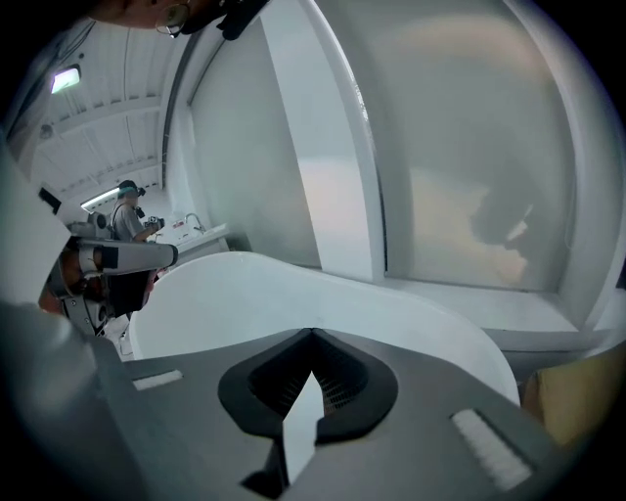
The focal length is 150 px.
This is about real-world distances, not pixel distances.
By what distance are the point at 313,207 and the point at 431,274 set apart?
20.49 inches

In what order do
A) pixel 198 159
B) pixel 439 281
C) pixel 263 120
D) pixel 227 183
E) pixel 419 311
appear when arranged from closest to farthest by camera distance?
pixel 419 311
pixel 439 281
pixel 263 120
pixel 227 183
pixel 198 159

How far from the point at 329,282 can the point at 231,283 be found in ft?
2.057

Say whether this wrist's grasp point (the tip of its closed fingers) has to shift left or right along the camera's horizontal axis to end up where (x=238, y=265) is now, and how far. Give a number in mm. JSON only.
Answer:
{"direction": "left", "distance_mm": 446}

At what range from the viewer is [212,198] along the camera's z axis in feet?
4.222

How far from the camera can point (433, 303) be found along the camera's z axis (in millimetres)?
310

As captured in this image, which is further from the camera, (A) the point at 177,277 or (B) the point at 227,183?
(B) the point at 227,183

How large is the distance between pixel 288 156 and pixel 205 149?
1.137 m

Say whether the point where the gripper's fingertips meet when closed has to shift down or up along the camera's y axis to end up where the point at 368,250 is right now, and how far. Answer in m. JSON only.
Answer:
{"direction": "up", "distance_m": 0.057}

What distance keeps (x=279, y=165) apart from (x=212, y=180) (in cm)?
95.2

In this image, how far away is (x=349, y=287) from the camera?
47.3cm

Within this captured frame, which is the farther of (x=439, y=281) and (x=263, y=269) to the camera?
(x=263, y=269)

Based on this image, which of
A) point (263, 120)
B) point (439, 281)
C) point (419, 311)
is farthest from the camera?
point (263, 120)

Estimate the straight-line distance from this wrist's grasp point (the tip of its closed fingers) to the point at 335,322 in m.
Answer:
0.501

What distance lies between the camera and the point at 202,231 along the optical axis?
1.250 metres

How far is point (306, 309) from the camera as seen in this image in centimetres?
62.8

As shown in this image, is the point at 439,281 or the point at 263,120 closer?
the point at 439,281

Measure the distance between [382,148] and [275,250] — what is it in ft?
2.732

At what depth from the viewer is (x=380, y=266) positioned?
518 millimetres

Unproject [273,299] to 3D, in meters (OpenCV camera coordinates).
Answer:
(-0.214, 0.249, 0.738)

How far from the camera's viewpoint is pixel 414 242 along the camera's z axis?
0.489 meters

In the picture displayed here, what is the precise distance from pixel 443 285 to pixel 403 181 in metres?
0.422

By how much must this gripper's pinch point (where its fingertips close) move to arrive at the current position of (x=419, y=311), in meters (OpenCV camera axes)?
(0.286, 0.105, 0.224)

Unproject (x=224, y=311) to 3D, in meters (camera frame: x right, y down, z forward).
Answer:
(-0.535, 0.353, 0.766)

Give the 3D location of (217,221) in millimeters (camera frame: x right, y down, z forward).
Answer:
(-1041, -331, 1409)

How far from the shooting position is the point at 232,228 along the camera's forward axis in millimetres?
1249

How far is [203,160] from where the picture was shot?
3.777 feet
